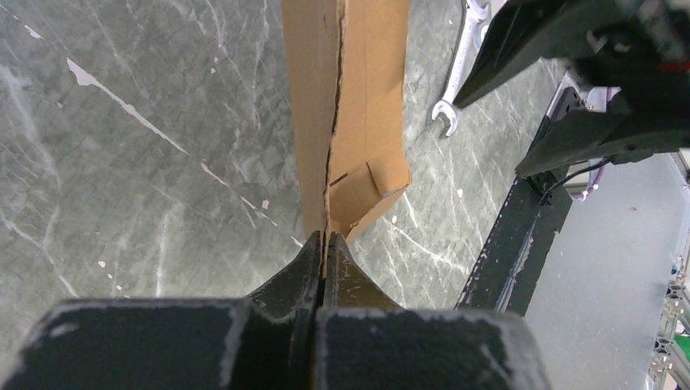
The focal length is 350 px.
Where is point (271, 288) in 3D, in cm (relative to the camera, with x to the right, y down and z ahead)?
(-1.8, 2.2, 8.6)

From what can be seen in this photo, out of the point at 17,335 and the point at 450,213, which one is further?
the point at 450,213

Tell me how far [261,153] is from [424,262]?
21.6cm

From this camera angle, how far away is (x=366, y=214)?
13.31 inches

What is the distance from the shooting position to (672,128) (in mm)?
234

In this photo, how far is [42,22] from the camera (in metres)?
0.242

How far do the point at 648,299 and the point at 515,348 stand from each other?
2.848ft

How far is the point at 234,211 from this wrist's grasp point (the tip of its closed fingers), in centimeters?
17.2

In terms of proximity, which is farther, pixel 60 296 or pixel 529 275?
pixel 529 275

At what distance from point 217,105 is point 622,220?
71.3cm

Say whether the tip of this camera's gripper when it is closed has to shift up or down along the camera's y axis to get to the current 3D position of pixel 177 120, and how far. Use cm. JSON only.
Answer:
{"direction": "up", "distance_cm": 7.9}

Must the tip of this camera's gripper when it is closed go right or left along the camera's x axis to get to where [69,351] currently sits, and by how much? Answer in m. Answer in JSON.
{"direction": "left", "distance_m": 0.018}

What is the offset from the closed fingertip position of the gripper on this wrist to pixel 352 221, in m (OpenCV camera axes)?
(0.014, 0.005, 0.184)

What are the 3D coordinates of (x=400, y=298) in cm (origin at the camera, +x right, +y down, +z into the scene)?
(6.1, 10.9, 37.8)

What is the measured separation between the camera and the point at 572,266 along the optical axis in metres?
0.540

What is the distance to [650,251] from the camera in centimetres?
68.2

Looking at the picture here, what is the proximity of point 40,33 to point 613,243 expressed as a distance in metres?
0.801

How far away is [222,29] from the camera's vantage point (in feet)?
0.990

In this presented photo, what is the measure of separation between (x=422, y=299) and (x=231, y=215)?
230 mm

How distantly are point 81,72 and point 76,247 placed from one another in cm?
12.5

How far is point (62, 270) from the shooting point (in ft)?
0.782

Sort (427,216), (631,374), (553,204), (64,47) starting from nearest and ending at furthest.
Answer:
(64,47) → (427,216) → (553,204) → (631,374)

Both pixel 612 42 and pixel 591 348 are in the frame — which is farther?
pixel 591 348

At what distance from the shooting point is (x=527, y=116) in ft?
1.677

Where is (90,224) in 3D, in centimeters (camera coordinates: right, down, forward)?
(-18.0, 2.0, 24.8)

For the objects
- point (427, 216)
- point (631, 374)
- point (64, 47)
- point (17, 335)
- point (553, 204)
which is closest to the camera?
point (17, 335)

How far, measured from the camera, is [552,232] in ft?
1.694
